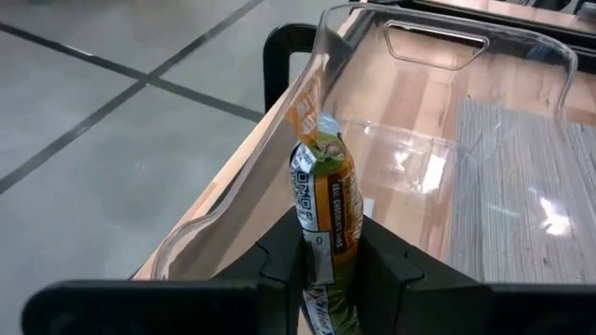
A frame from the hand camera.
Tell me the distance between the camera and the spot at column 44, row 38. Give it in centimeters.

207 cm

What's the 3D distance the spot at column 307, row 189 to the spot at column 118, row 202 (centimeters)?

139 cm

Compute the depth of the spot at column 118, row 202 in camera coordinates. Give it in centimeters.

124 cm

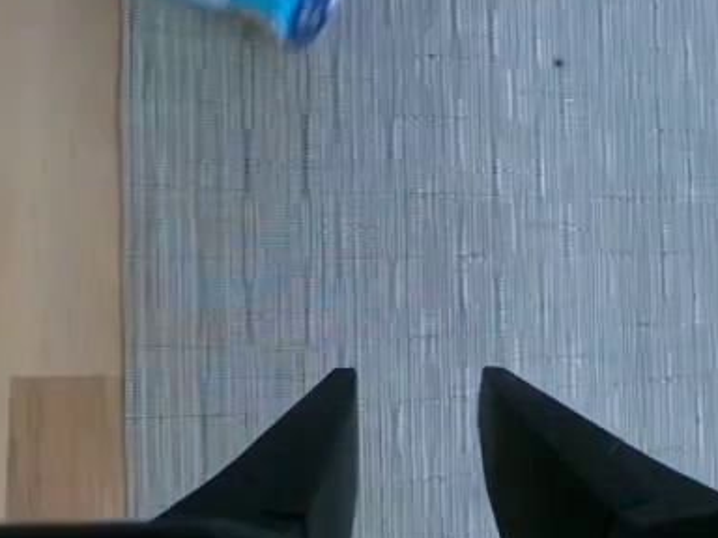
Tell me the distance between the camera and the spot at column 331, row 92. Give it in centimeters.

23 cm

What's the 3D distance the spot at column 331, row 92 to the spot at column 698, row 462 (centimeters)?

22 cm

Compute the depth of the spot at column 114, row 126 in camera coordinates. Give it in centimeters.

21 cm

